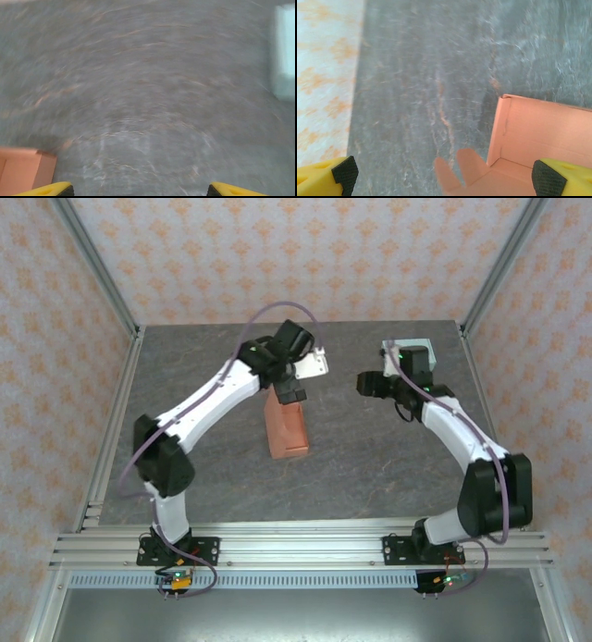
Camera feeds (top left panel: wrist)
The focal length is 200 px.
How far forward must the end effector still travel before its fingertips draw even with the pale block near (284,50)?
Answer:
16.5 cm
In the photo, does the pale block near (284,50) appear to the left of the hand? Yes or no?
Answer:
no
